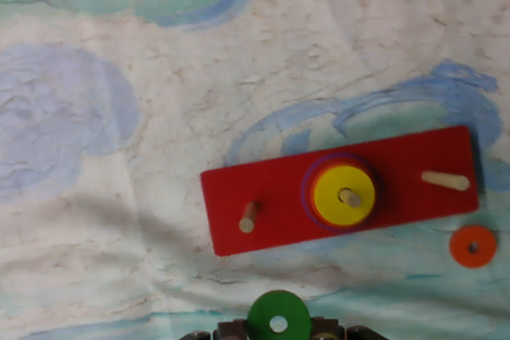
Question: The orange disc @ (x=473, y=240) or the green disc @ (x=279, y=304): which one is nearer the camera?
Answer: The green disc is in front.

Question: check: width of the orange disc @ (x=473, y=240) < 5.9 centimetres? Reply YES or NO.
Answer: YES

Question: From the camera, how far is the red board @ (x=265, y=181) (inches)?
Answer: I'd estimate 12.9 inches.

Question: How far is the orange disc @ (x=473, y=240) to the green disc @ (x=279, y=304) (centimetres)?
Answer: approx 21.3 centimetres

